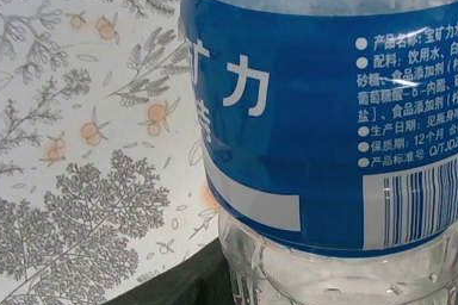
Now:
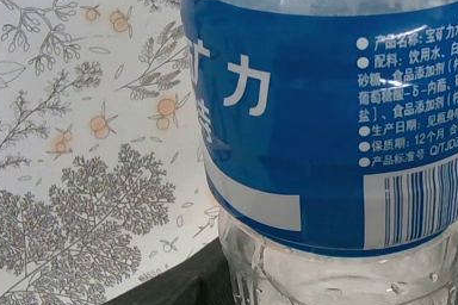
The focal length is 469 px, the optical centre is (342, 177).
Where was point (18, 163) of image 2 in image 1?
[12, 171]
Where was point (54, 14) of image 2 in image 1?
[39, 22]
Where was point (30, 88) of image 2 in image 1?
[19, 97]
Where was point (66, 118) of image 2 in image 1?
[57, 126]
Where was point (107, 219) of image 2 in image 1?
[104, 224]
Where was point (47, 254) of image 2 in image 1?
[45, 259]
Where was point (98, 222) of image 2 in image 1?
[94, 226]
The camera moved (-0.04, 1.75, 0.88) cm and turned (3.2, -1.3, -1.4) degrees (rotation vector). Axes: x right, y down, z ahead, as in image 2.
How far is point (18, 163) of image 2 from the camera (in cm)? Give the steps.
Same point in image 1: (12, 171)
Lens distortion: too large to triangulate
Depth by eye ≈ 31.2 cm
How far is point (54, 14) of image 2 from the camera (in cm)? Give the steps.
Same point in image 1: (39, 22)
Lens distortion: too large to triangulate
Depth by eye ≈ 30.2 cm
